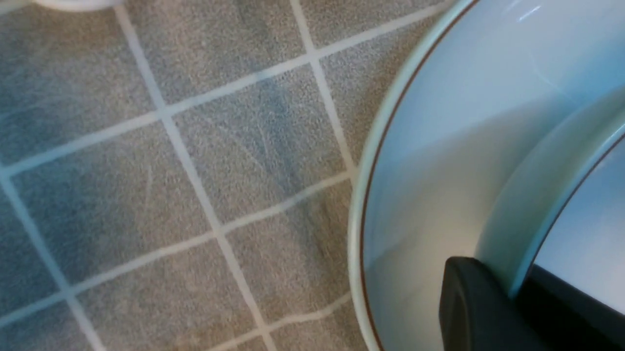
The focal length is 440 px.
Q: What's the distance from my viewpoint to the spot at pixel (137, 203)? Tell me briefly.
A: The camera is separated from the spot at pixel (137, 203) by 125 millimetres.
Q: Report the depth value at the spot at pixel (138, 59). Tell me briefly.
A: Measured from the camera, the spot at pixel (138, 59) is 118 millimetres away.
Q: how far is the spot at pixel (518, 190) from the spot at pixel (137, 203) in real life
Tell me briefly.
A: The spot at pixel (137, 203) and the spot at pixel (518, 190) are 102 millimetres apart.
